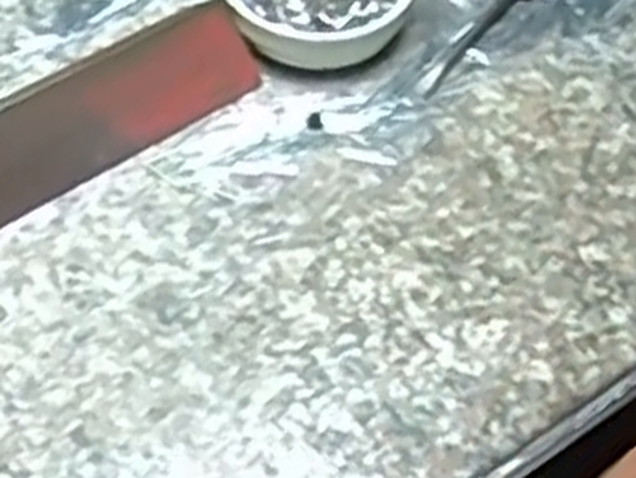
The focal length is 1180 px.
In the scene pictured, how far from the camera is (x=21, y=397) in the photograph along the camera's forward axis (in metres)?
0.363

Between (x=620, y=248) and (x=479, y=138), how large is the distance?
65 mm

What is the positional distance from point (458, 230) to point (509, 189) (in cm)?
2.7

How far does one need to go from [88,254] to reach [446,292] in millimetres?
119

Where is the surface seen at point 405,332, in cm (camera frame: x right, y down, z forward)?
(2.8, 2.9, 38.1)

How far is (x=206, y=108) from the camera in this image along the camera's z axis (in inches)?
17.00

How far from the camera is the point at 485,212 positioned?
410 mm

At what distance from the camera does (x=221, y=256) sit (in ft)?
1.296

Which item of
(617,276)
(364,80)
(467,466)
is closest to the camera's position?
(467,466)

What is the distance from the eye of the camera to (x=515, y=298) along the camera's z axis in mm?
390

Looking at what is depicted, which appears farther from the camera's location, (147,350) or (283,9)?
(283,9)

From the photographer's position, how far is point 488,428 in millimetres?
362

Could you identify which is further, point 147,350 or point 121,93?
point 121,93

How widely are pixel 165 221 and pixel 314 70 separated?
86 mm

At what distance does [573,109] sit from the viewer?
0.439 m

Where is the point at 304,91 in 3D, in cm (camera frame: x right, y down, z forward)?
(-0.5, -5.5, 43.9)

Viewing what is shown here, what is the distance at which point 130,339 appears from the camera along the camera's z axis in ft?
1.233

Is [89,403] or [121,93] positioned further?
[121,93]

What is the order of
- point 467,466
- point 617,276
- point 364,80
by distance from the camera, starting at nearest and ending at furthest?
point 467,466
point 617,276
point 364,80

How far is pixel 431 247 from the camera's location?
400 mm

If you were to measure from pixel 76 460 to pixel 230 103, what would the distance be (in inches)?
5.77

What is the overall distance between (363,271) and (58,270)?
10.0 cm

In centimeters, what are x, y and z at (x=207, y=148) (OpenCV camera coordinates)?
(-3.9, -3.2, 42.0)
